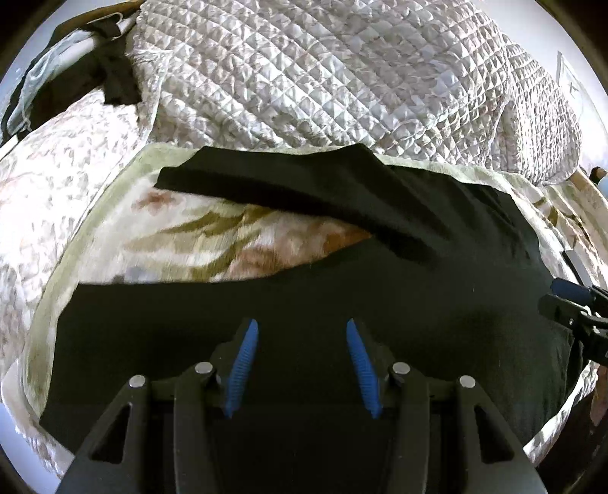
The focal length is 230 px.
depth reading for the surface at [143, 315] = 5.8 in
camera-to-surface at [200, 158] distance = 12.1 in
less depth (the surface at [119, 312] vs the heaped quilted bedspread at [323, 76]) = The surface at [119, 312]
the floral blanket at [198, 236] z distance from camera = 8.8 in
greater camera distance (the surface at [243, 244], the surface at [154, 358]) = The surface at [243, 244]
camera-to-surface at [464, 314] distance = 6.2 in
